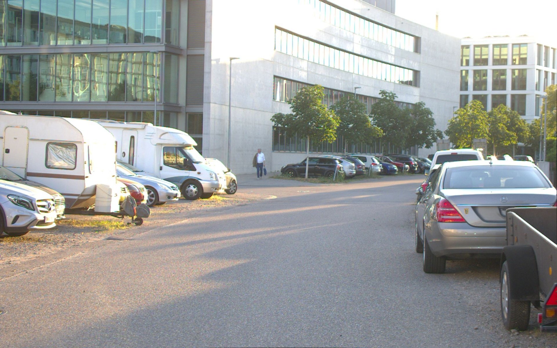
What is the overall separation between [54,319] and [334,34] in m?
71.7

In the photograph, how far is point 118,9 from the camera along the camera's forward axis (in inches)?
2358

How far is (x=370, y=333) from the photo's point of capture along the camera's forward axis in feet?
28.9

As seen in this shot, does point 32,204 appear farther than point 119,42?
No

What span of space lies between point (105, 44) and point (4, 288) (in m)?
50.1

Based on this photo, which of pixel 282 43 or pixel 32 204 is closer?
pixel 32 204

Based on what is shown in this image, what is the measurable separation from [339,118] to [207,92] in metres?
8.55

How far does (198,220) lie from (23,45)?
135 feet

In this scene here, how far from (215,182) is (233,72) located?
24.8 meters

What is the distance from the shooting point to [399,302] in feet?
34.9

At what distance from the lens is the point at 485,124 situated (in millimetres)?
54745

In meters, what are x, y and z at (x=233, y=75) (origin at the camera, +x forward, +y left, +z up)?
(59.68, 2.59, 5.65)

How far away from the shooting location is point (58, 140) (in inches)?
869

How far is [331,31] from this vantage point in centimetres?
7881

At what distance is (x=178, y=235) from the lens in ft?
65.2

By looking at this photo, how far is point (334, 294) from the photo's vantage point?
11313 millimetres

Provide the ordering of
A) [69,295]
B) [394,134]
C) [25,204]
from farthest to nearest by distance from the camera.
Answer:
[394,134]
[25,204]
[69,295]

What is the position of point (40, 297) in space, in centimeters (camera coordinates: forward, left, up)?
(1097, 261, -140)

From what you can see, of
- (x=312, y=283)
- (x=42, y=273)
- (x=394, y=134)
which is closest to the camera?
(x=312, y=283)

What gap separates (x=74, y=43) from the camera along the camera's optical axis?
201 ft

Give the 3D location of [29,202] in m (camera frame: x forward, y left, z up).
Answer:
(17.41, 4.33, -0.56)

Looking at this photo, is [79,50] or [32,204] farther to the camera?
[79,50]

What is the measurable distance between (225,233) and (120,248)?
13.2 ft
